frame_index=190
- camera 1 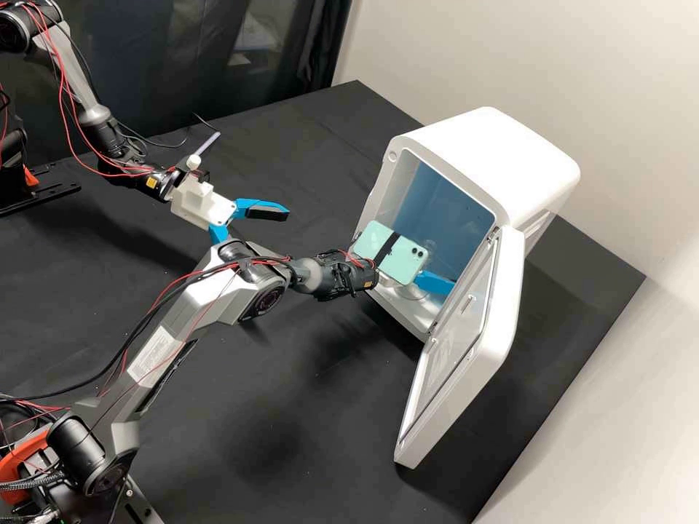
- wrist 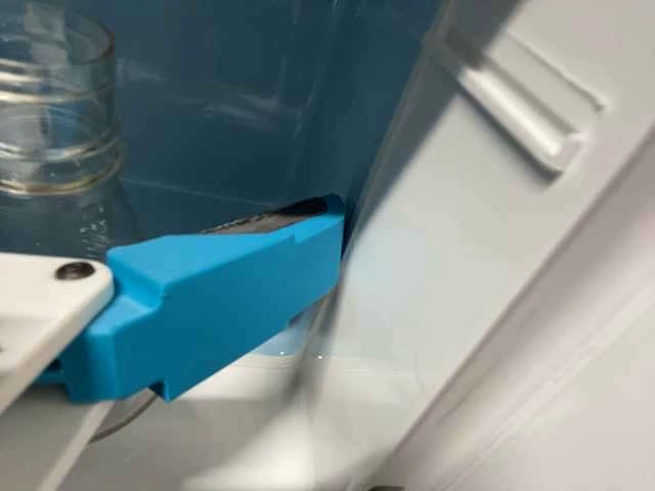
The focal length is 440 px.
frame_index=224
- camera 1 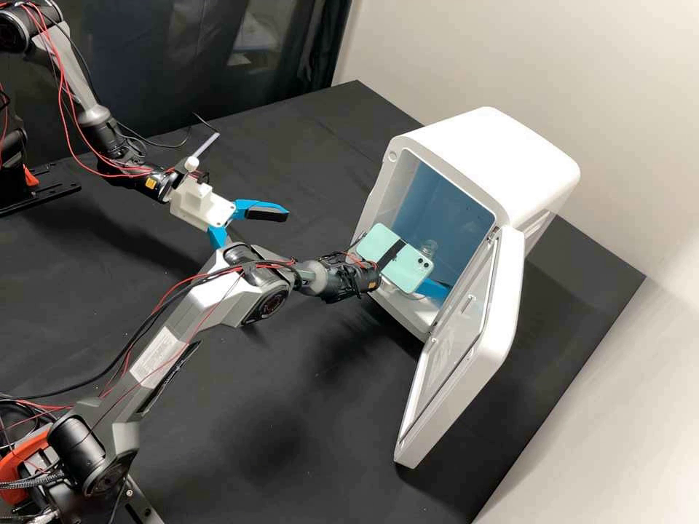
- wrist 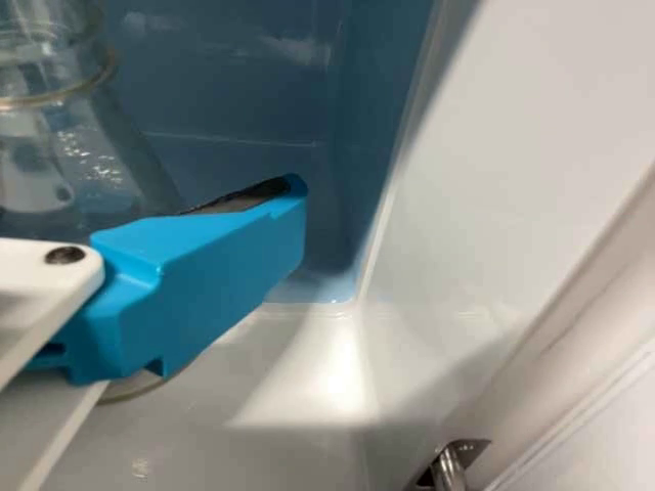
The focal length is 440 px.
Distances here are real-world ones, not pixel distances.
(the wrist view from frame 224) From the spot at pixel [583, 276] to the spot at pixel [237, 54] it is 8 in.
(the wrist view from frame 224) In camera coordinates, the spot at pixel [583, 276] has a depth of 3 in.
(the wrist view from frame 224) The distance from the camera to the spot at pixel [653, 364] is 3 in.
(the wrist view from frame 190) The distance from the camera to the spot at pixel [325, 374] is 7 in.
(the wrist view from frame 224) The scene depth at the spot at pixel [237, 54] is 9 in.
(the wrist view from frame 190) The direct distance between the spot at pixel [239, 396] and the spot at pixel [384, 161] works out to 5 in.
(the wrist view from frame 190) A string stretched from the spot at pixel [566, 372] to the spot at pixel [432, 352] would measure 1 in.
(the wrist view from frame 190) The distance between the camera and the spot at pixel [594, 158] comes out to 3 in.
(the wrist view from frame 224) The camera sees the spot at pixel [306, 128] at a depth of 10 in.
